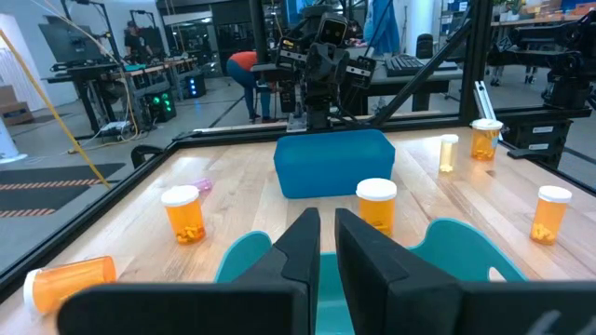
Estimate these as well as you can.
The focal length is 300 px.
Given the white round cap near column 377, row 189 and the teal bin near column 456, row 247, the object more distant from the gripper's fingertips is the white round cap.
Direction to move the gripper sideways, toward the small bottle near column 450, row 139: right.
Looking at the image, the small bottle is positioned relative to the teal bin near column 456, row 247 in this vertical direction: up.
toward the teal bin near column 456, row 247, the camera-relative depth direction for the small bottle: closer
